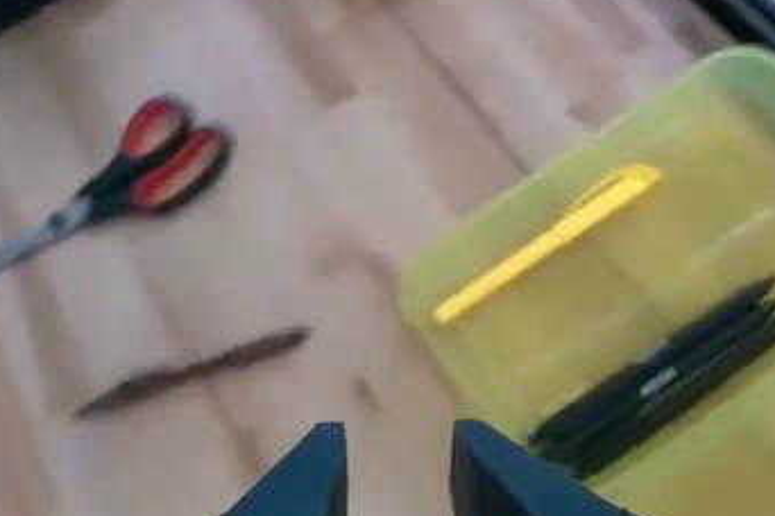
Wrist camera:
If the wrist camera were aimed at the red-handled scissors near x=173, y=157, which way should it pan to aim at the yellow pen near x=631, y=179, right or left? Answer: Right
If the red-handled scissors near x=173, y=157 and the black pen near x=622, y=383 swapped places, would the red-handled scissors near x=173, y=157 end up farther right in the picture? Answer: Yes
